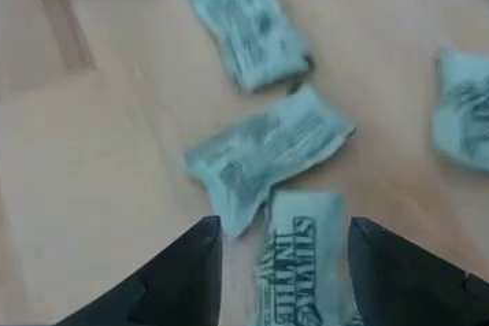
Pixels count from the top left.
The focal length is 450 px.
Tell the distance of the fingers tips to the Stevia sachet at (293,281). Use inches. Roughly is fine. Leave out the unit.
1

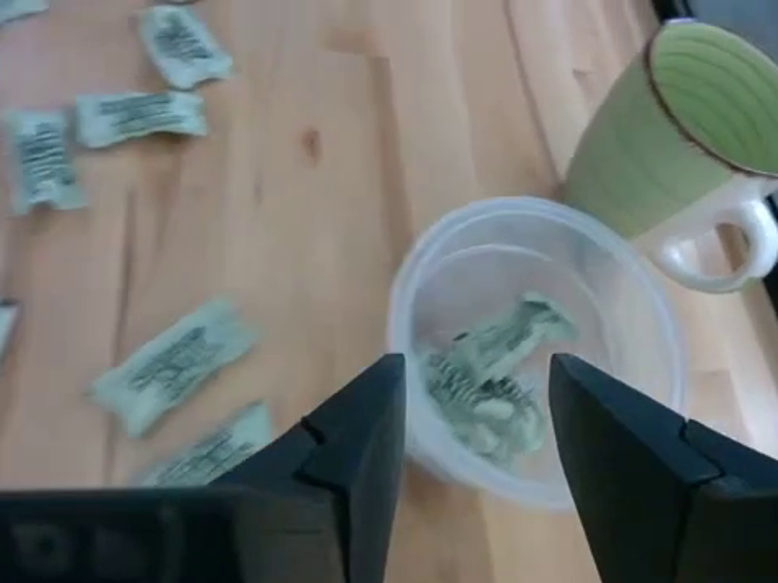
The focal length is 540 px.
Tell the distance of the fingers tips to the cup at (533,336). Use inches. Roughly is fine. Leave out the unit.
4

